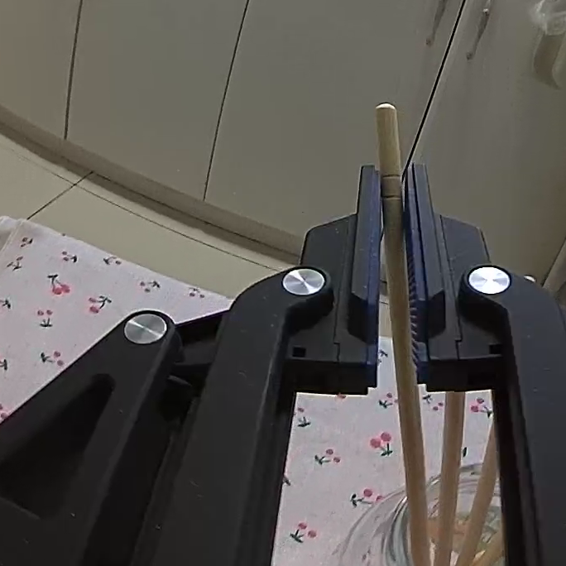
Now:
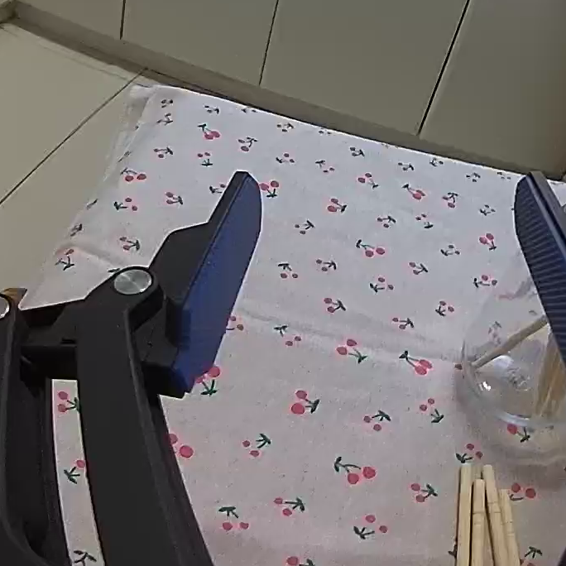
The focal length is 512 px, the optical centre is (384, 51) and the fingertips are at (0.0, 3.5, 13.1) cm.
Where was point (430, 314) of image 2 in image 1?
[283, 541]
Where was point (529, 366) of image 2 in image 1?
out of view
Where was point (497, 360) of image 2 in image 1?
out of view
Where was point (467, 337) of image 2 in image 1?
out of view
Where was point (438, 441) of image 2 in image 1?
out of view
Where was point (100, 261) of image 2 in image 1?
out of view
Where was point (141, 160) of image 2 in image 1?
out of view
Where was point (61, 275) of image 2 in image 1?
out of view
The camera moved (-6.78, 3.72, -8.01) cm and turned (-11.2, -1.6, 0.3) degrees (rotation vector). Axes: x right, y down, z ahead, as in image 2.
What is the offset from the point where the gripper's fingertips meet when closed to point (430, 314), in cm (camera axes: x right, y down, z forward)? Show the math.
In image 1: (283, 541)
Lens distortion: too large to triangulate
Depth by eye ≈ 27.0 cm
Right of the camera ≈ 2.7 cm
Down from the camera ≈ 15.4 cm
From the fingertips = (right, down, depth) − fingertips = (2.7, 15.4, 27.0) − (0.0, 3.5, 13.1) = (2.7, 11.9, 13.9) cm
Between the fingers? no
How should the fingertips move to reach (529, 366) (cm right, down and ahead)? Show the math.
In image 1: out of view, so can't triangulate
Depth by eye ≈ 21.0 cm
Right of the camera ≈ 7.1 cm
Down from the camera ≈ 15.5 cm
From the fingertips = (right, down, depth) − fingertips = (7.1, 15.5, 21.0) − (0.0, 3.5, 13.1) = (7.1, 12.0, 7.9) cm
Between the fingers? no
